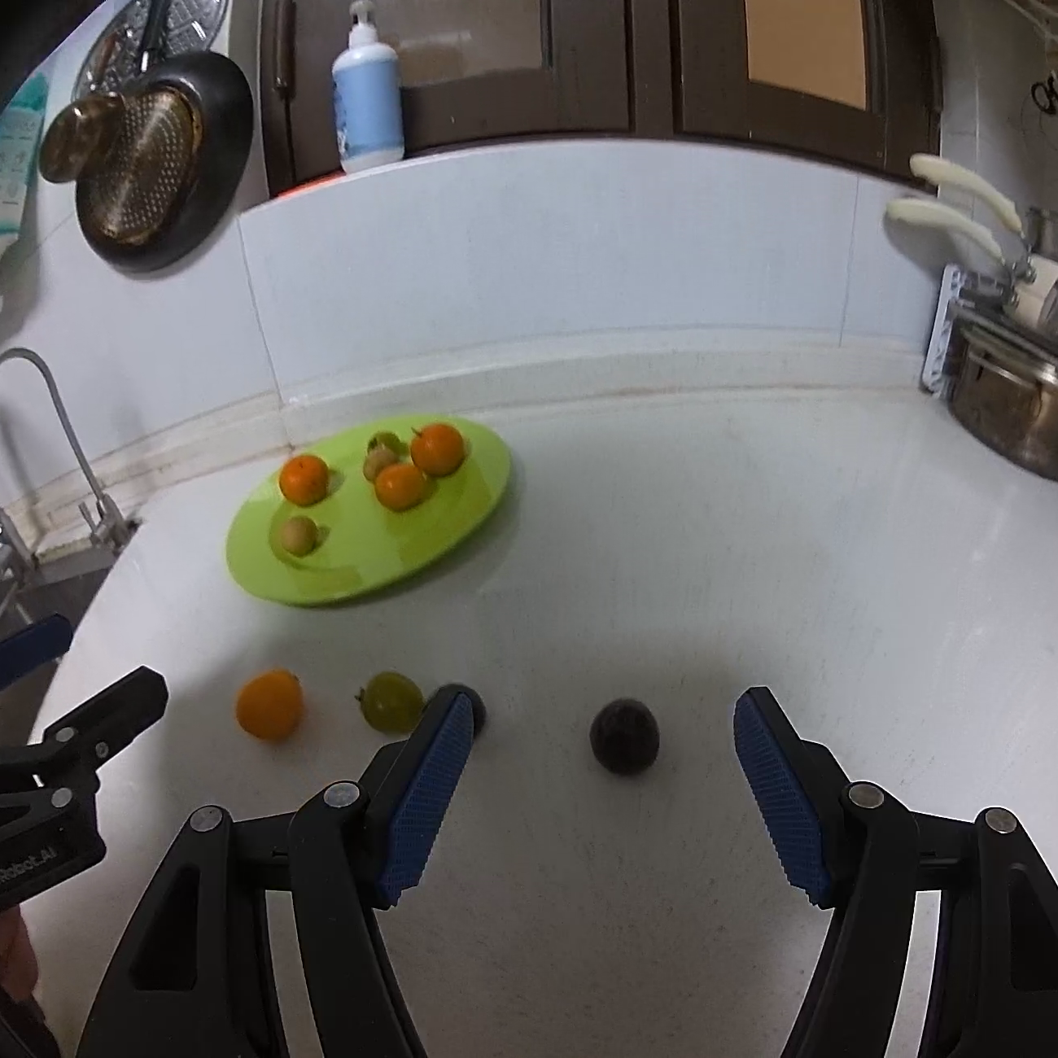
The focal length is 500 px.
Could you tell me the width of the dark round fruit at (625, 735)? Answer: 2.7 cm
Along the viewing direction, how far away is the yellow-green fruit at (391, 698)? Answer: 19.4 cm
Which would the camera see as farther away: the steel pot or the dark round fruit at (625, 735)? Answer: the steel pot
